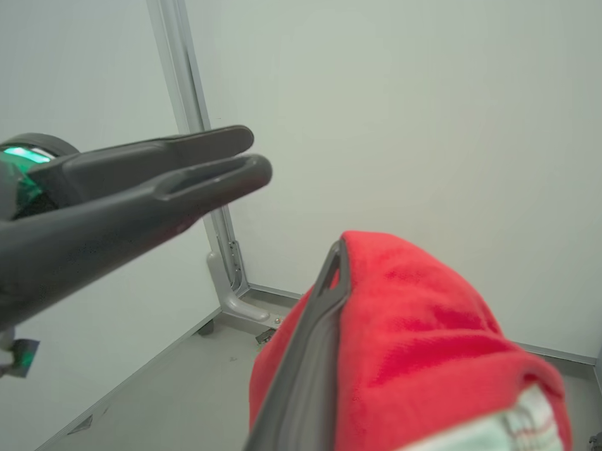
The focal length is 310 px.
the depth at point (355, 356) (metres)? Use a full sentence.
From the viewpoint of this photo, point (355, 356) is 0.066 metres away.

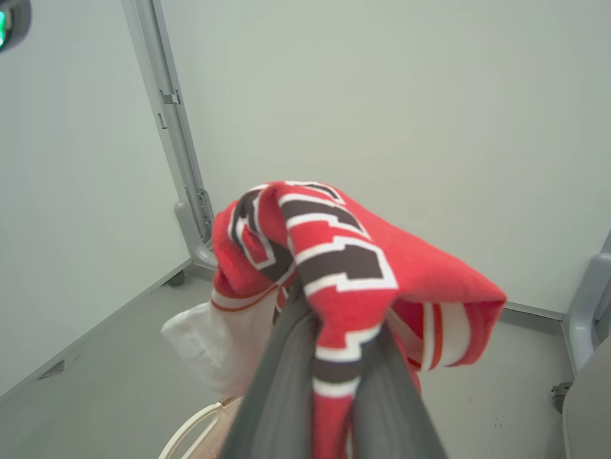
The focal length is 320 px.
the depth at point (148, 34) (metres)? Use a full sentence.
From the viewpoint of this photo, point (148, 34) is 0.696 metres away.

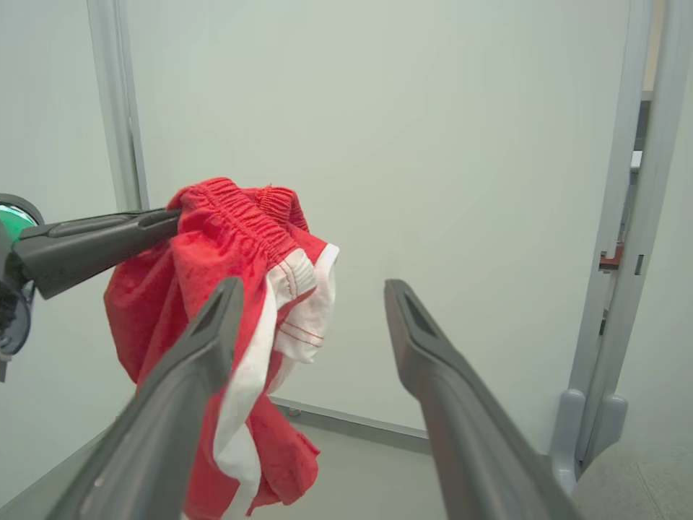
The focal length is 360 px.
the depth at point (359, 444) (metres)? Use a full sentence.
From the viewpoint of this photo, point (359, 444) is 0.854 metres away.

